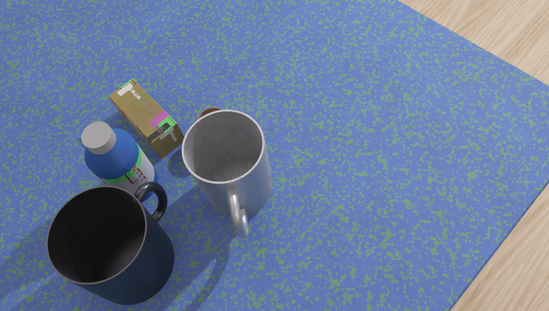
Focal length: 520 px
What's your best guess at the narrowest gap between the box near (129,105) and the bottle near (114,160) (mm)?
14 millimeters.
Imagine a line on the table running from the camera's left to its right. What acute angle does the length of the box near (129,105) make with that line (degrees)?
48°.
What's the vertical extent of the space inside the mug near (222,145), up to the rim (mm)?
95 millimeters.
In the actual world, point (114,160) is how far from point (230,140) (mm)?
123 millimeters.
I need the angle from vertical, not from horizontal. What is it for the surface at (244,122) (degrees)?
1°.
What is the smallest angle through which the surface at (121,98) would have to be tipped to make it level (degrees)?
0°.
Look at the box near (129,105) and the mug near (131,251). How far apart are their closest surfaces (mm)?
64 millimeters.
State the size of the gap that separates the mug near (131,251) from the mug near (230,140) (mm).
34 millimeters.
